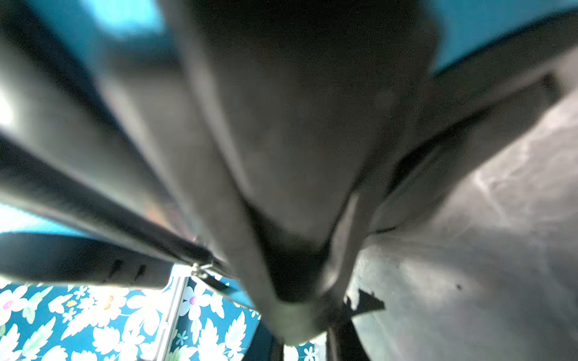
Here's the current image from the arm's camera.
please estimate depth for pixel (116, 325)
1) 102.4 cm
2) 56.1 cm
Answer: 2) 56.1 cm
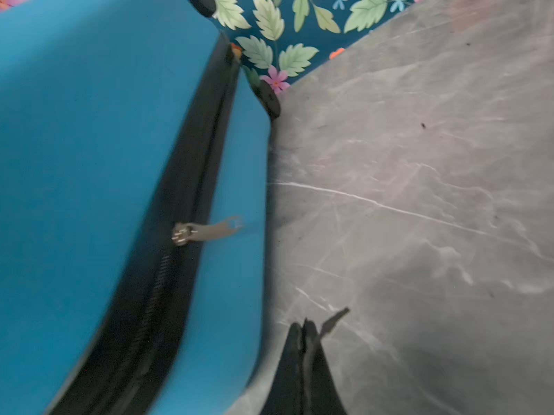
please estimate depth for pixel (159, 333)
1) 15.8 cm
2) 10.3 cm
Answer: 2) 10.3 cm
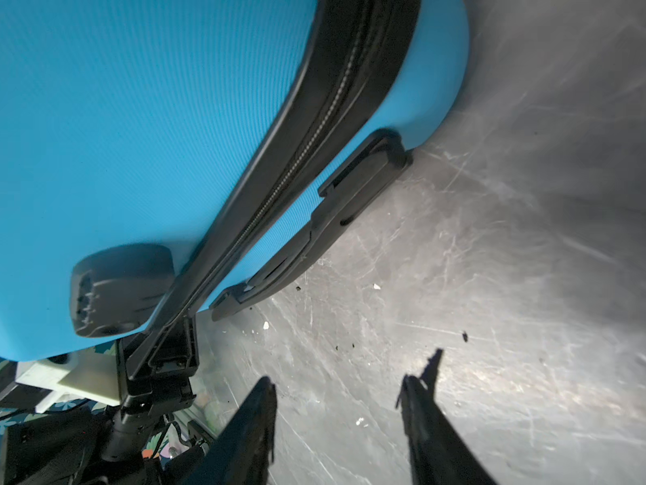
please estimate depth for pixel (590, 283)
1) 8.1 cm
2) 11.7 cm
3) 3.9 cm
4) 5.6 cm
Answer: 2) 11.7 cm
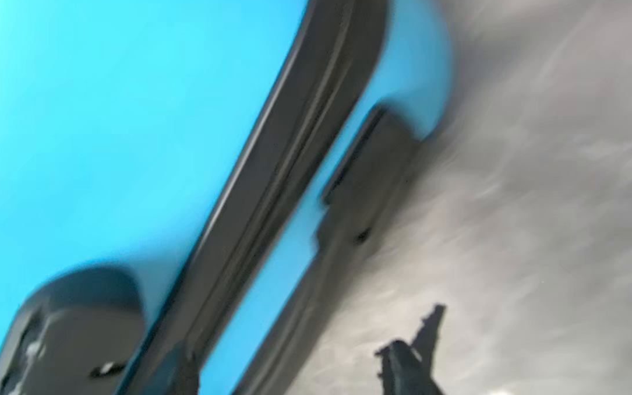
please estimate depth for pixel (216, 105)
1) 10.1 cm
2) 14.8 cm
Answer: 1) 10.1 cm
